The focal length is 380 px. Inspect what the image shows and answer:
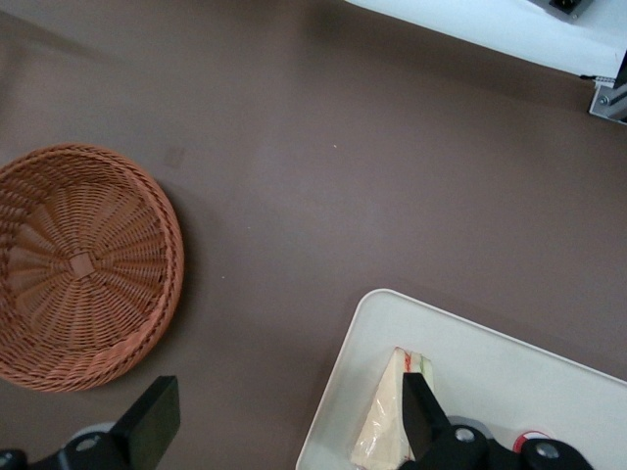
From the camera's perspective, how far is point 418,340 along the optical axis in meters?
0.461

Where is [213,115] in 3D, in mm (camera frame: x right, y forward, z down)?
(-140, 511, -170)

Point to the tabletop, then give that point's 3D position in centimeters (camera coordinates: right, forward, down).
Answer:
(372,176), at (7.2, 48.8, -8.2)

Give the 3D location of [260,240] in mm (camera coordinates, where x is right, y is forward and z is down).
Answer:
(-73, 490, 0)

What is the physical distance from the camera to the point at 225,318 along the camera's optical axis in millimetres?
483

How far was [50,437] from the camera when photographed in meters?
0.484

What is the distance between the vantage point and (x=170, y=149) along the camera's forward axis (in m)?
0.510

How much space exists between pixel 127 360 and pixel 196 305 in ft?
0.326

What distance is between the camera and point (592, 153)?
472mm

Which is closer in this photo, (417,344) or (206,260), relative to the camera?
(417,344)

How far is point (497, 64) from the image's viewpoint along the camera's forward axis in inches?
19.34

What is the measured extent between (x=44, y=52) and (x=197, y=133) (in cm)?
25.9

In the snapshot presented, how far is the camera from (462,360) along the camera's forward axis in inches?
17.93

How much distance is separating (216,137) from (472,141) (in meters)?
0.335

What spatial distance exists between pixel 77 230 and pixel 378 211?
391 mm

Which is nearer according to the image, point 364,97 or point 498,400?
point 498,400

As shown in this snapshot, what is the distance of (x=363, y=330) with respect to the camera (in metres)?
0.466
